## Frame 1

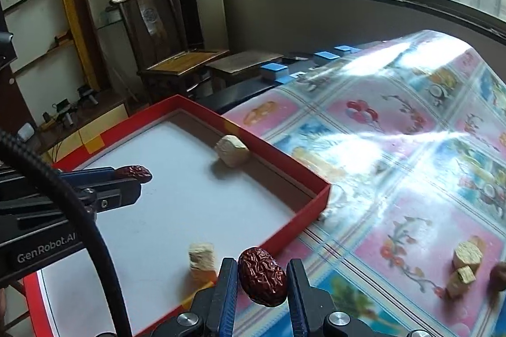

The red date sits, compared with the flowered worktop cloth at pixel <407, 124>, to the left in the photo.
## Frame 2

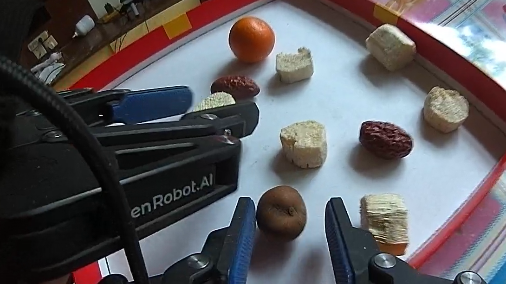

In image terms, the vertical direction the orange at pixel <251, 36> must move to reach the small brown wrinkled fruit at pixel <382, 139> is down.
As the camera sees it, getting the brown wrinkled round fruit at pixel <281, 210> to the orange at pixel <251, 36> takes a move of 23 mm to the left, 101 mm up and 72 mm forward.
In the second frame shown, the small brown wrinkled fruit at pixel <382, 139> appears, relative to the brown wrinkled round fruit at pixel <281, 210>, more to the right.
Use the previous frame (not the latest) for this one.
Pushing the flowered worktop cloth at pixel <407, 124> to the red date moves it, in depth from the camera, closer
